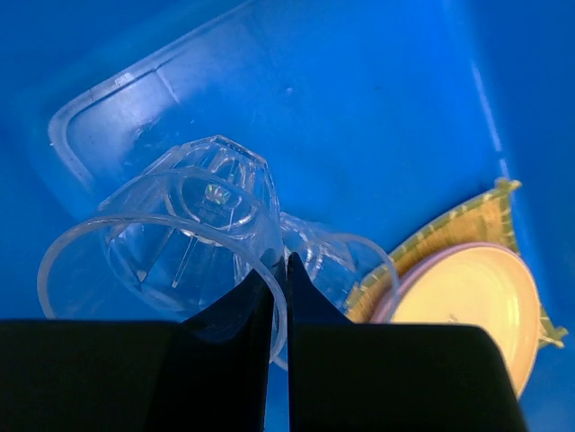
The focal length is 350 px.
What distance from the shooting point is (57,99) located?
19.8cm

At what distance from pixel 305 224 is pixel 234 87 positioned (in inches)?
4.27

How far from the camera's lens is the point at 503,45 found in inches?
10.52

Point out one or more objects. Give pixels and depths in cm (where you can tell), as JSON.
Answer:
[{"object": "clear cup", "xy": [172, 243]}, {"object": "woven yellow mat", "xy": [458, 224], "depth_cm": 31.4}]

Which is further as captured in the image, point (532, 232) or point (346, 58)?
point (532, 232)

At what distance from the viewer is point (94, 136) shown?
0.690 feet

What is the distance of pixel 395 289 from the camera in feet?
0.940

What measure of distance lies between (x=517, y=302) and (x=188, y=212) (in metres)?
0.325

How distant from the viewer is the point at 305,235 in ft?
0.868

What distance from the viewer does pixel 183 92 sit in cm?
22.2

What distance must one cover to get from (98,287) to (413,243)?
243mm

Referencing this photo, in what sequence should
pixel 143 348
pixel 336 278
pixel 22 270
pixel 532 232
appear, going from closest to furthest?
1. pixel 143 348
2. pixel 22 270
3. pixel 336 278
4. pixel 532 232

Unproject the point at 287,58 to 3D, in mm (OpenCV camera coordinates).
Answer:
(-6, -106, 241)

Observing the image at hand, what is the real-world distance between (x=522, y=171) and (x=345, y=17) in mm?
212

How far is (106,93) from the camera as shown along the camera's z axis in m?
0.207

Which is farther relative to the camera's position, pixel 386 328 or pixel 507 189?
pixel 507 189

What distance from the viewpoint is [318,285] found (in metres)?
0.279

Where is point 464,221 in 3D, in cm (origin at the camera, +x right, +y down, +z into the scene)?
(15.1, 0.7, 31.4)
